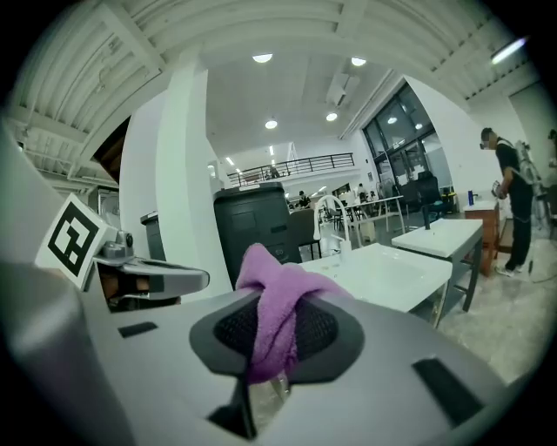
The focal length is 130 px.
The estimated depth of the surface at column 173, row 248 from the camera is 48 centimetres.
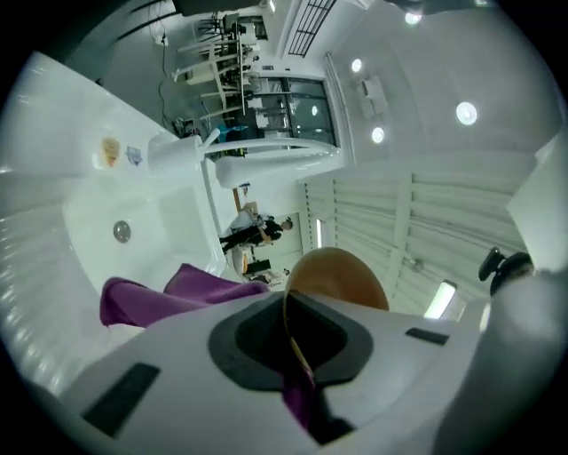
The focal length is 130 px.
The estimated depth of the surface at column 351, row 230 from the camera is 271 centimetres.
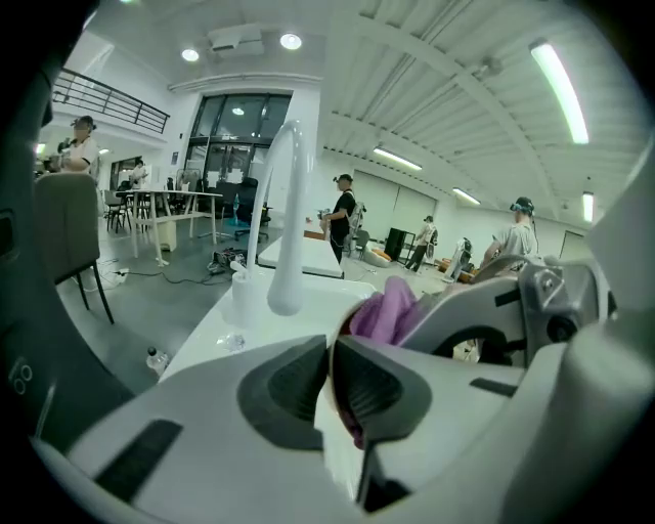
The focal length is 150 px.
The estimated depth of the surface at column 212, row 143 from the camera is 367 centimetres.
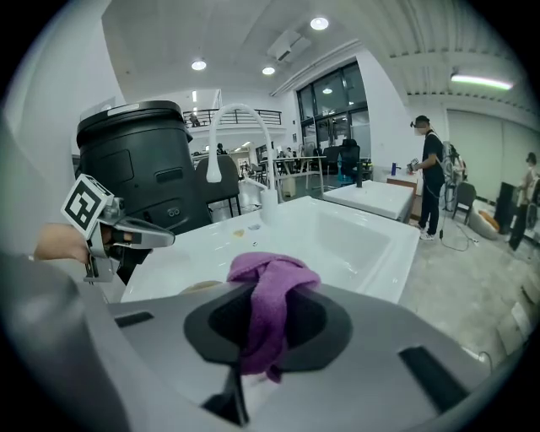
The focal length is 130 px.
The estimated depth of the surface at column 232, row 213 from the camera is 181 centimetres.
